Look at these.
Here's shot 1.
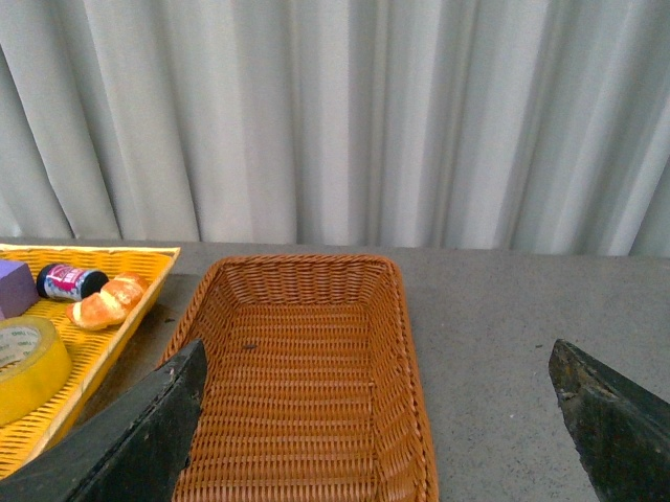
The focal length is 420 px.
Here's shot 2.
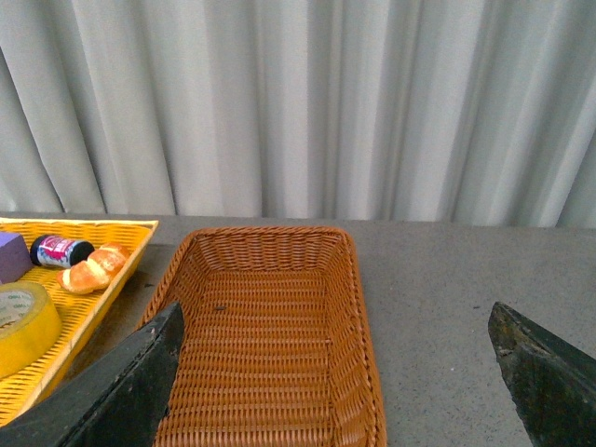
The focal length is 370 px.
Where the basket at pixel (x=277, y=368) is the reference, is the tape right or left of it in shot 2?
left
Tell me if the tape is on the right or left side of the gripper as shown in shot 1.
left
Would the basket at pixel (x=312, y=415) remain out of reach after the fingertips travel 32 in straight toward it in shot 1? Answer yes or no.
no
